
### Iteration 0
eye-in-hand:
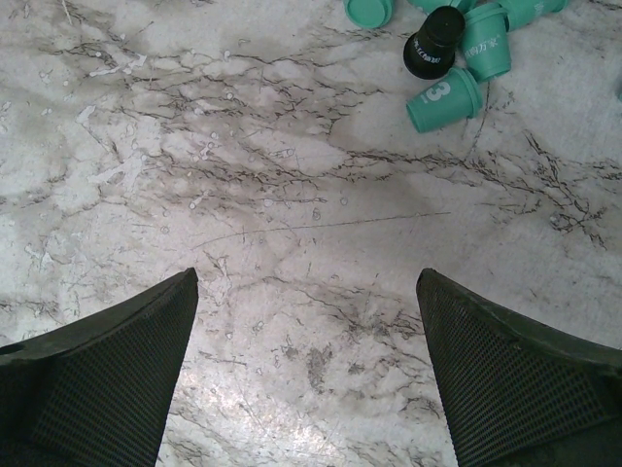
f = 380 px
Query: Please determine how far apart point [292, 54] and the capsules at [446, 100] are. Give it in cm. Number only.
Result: 12.0
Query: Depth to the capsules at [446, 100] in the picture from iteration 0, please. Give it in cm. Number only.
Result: 24.7

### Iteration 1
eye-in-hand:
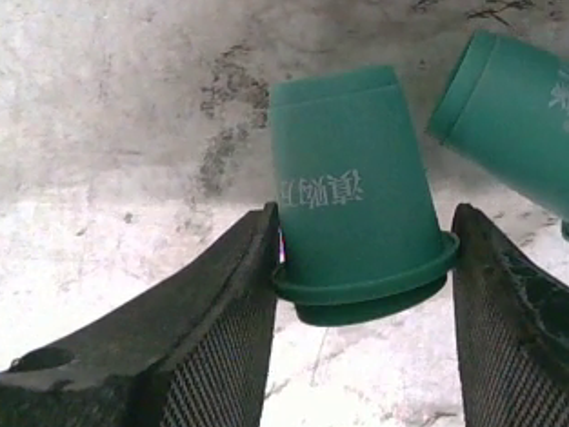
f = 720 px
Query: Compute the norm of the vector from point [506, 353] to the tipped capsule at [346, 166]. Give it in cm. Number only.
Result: 5.2
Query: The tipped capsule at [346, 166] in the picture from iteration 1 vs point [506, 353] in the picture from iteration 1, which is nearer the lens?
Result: point [506, 353] in the picture from iteration 1
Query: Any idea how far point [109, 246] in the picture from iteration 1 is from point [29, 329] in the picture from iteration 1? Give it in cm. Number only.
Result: 2.8
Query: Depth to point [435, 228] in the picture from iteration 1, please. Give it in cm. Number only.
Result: 12.7
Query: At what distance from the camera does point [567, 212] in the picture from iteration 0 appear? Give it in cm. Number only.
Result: 26.4
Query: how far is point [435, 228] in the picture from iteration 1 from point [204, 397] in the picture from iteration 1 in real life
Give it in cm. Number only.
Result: 5.9
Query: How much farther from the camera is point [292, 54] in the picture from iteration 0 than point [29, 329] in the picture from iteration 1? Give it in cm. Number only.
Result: 11.2
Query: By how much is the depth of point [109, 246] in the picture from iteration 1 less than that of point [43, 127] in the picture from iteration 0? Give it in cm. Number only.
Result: 12.9
